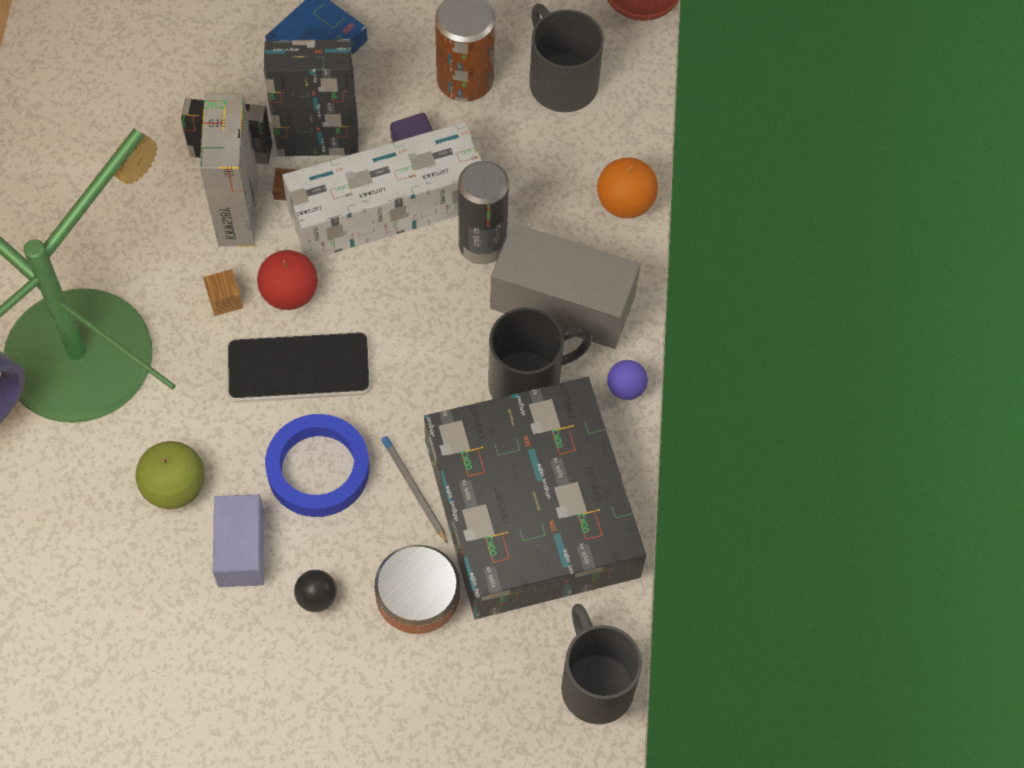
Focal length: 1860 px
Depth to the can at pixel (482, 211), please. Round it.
about 193 centimetres
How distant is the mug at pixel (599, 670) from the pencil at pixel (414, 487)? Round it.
about 27 centimetres
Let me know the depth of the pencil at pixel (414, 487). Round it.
about 191 centimetres
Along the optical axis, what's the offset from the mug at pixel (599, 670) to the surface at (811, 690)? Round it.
about 88 centimetres
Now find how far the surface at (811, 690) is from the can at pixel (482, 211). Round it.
about 111 centimetres
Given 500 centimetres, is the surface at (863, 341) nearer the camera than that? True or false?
true
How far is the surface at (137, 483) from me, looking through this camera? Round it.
about 187 centimetres
